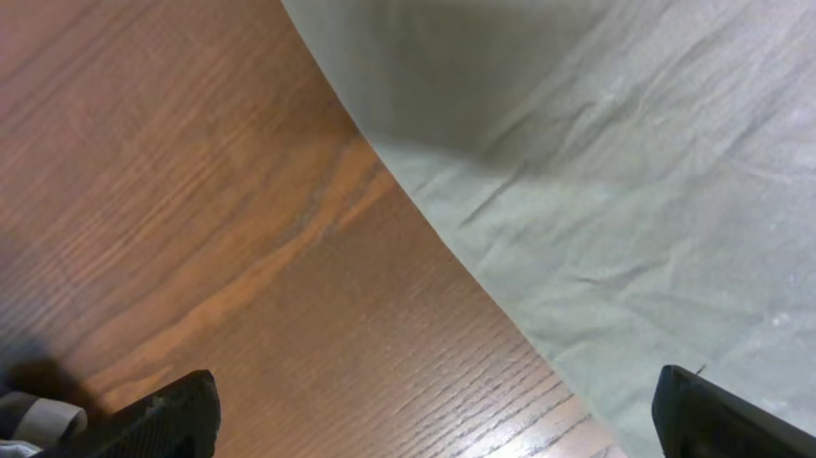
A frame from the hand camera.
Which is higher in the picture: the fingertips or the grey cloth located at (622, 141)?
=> The grey cloth located at (622, 141)
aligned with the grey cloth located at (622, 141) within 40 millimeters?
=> No
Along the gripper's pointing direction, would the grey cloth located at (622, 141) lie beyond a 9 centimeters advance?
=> Yes
